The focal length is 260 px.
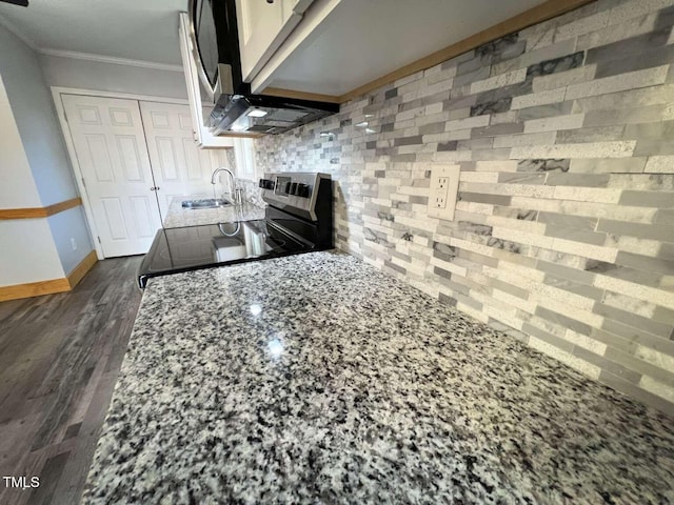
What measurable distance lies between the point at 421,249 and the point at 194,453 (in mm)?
619

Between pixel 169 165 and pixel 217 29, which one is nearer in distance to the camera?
pixel 217 29

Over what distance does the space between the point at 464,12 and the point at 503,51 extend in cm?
12

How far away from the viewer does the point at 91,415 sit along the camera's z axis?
1266 mm

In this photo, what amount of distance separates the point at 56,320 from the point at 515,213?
301 centimetres

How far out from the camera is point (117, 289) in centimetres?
253

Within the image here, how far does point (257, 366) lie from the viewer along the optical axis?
0.45 meters

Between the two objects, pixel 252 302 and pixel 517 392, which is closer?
pixel 517 392

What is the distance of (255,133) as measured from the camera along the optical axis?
159cm

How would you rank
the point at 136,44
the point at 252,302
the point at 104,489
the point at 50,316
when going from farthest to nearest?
the point at 136,44, the point at 50,316, the point at 252,302, the point at 104,489

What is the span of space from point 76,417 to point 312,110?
180 centimetres

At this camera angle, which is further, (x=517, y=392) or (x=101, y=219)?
(x=101, y=219)

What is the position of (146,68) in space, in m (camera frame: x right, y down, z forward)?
(-2.21, -2.14, 3.00)

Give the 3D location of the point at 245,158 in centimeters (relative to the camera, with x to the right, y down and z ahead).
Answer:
(-84, -87, 237)

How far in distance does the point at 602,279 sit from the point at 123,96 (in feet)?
14.0

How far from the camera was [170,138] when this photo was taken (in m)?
3.31

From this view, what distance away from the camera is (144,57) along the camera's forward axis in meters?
2.77

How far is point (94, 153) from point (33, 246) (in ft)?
4.41

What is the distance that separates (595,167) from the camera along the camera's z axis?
39cm

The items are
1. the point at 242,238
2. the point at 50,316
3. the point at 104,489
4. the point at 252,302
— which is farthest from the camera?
the point at 50,316

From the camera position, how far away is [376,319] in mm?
595

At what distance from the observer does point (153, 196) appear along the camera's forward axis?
3375mm

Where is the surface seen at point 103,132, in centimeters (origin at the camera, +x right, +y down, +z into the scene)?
(-272, -141, 300)
